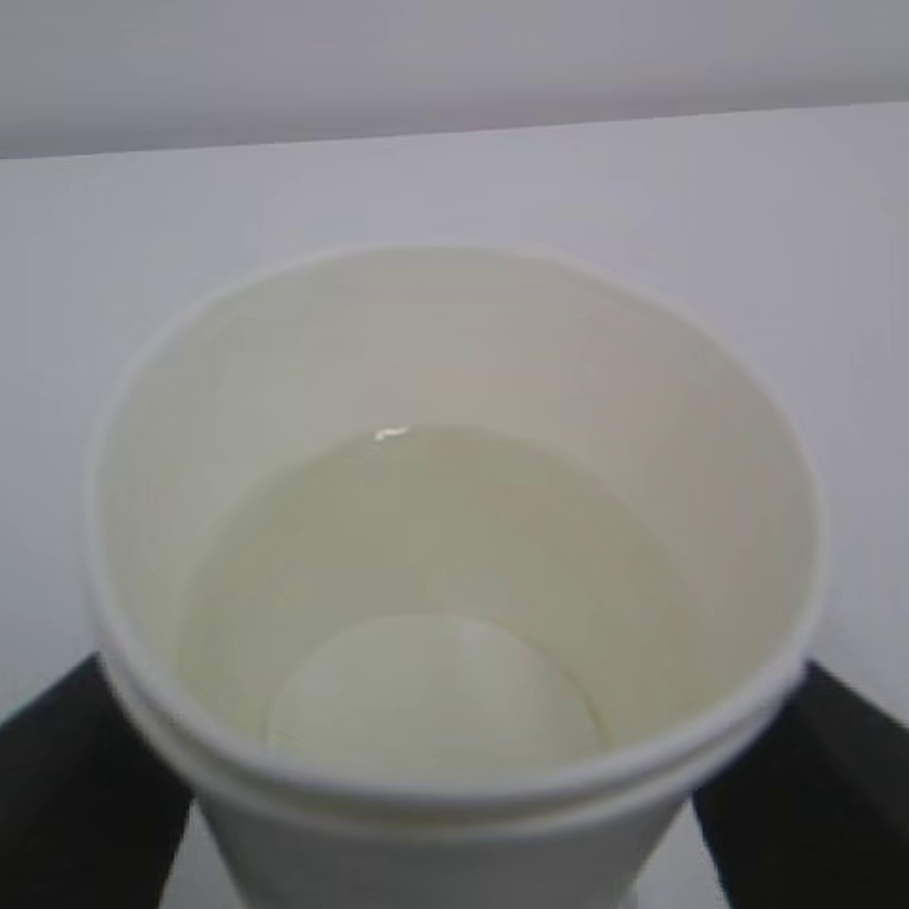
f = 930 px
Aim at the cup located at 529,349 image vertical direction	Up
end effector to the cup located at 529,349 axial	1.4 centimetres
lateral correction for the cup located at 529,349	Right
